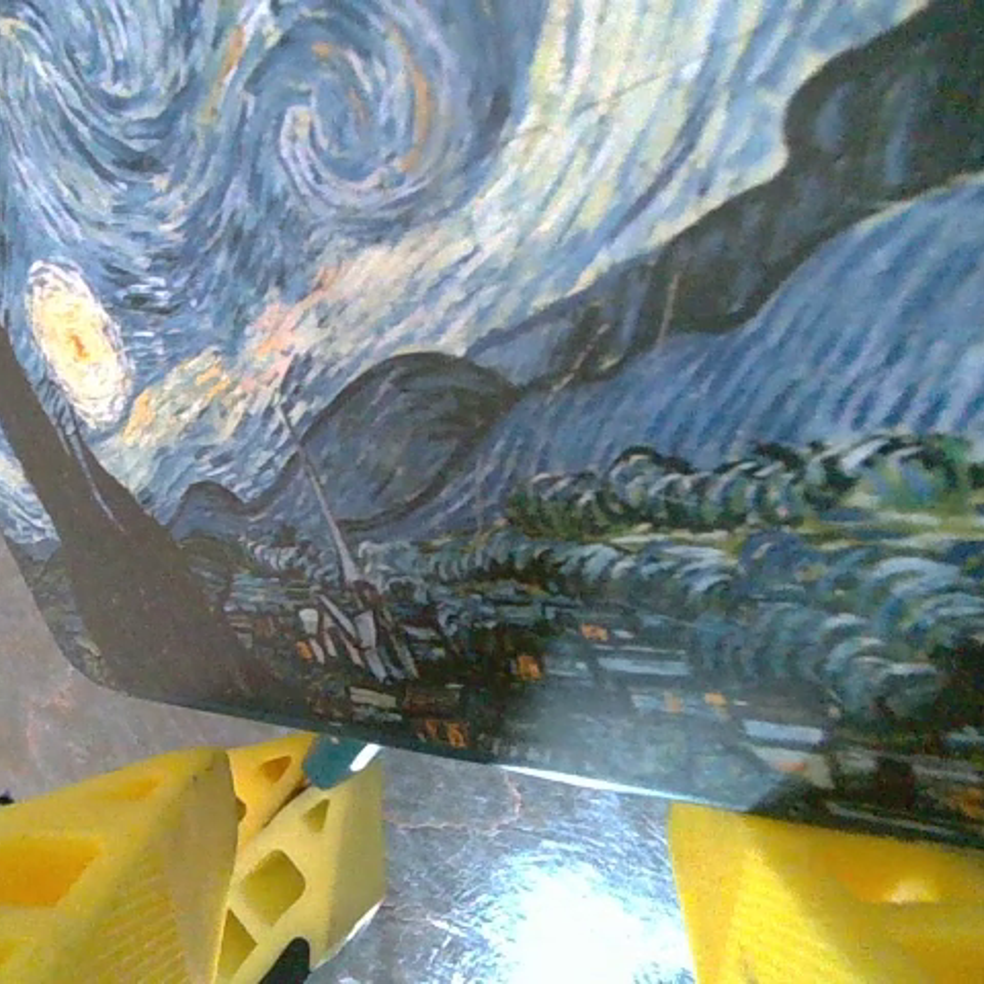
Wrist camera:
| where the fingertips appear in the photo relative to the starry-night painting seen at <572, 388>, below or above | below |
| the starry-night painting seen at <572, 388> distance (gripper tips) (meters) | 0.06 |
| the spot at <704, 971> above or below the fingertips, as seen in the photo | below |
